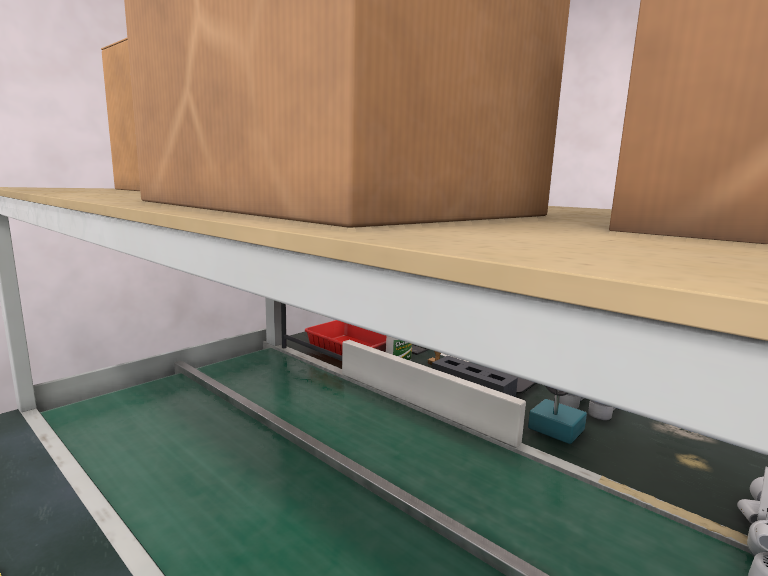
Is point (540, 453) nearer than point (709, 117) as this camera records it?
No

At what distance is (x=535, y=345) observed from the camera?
0.209 m

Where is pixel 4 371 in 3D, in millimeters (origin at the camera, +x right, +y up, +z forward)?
(-1757, -387, 2124)

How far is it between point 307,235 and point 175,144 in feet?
1.107

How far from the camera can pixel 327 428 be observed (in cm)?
114.3

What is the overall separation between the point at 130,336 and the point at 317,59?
8.493ft

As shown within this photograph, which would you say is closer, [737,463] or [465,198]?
[465,198]

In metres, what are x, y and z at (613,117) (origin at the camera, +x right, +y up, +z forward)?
(1.525, 1.133, 3.050)

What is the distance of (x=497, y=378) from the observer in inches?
51.97

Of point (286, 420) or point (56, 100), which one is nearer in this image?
point (286, 420)

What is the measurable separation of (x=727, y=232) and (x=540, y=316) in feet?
0.773

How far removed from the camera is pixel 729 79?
32.8 centimetres

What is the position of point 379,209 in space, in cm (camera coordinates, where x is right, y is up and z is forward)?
(-0.4, 6.3, 36.7)

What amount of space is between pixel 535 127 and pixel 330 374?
110.2 cm

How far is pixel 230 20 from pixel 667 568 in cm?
98.3

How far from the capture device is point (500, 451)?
106.6 cm

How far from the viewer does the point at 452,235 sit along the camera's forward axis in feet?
1.053

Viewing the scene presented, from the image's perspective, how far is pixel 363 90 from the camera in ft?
1.097

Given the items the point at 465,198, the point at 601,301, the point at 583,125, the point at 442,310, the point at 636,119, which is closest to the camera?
the point at 601,301

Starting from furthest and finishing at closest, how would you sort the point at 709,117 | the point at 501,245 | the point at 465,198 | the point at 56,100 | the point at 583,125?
the point at 583,125, the point at 56,100, the point at 465,198, the point at 709,117, the point at 501,245

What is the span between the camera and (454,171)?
16.91 inches

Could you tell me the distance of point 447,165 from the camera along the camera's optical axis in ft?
1.379

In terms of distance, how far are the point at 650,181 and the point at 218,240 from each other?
0.357 metres
